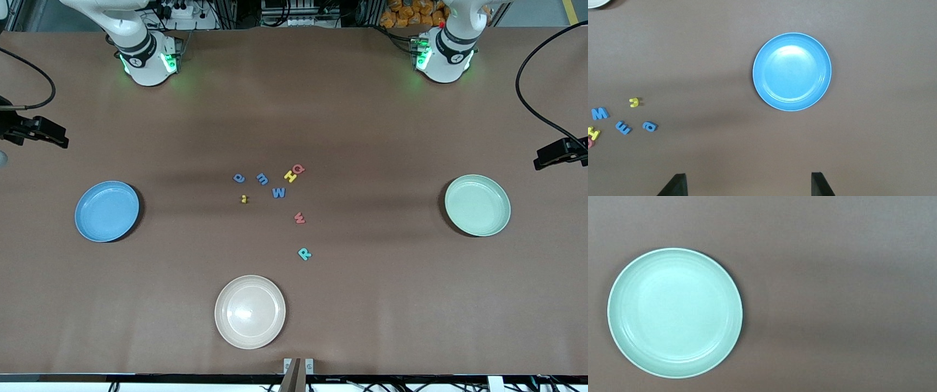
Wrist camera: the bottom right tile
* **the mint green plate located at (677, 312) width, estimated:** 0.200 meters
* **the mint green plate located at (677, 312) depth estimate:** 0.570 meters
